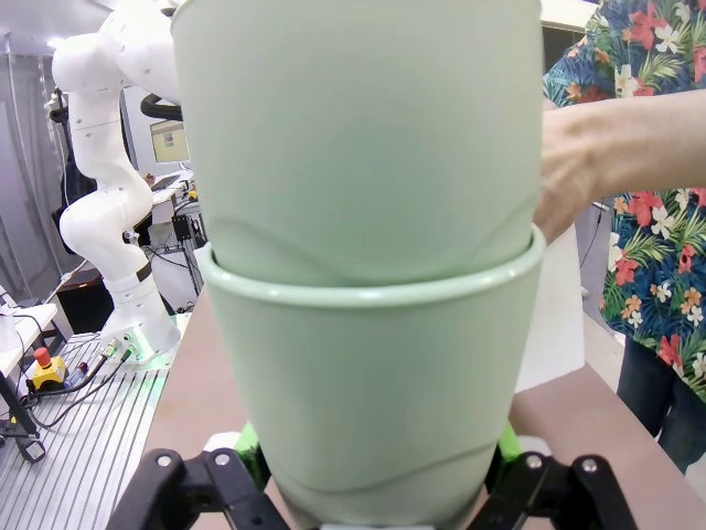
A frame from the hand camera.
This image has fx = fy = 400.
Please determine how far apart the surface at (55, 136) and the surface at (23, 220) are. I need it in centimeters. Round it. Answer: I get 132 centimeters.
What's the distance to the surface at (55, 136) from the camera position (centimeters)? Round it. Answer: Around 371 centimeters.
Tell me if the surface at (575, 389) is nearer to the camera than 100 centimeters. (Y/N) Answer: Y
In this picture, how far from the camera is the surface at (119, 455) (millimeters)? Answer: The surface at (119, 455) sits about 587 millimeters away.
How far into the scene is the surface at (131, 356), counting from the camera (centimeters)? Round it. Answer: Maybe 81 centimeters.
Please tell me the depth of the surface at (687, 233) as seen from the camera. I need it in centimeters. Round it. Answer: About 43 centimeters from the camera.
